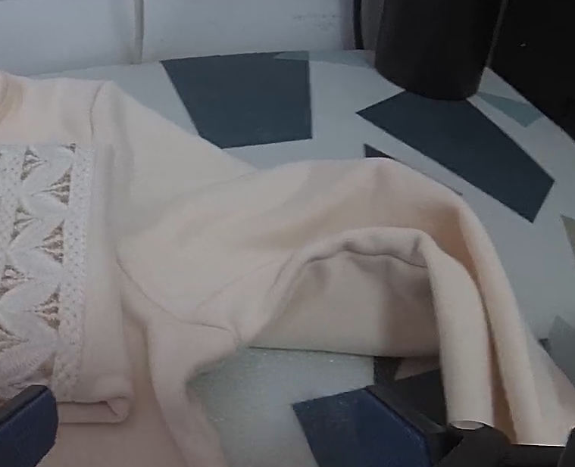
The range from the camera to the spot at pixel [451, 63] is 0.36 meters.
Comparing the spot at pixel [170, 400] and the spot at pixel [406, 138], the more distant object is the spot at pixel [406, 138].
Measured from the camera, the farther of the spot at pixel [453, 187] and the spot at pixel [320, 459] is the spot at pixel [453, 187].
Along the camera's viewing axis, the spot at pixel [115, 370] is 0.17 meters out.
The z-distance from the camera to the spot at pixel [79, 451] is 0.16 meters.
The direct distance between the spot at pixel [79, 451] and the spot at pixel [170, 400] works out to 0.03 meters.
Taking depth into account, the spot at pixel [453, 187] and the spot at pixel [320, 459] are 0.18 meters apart.
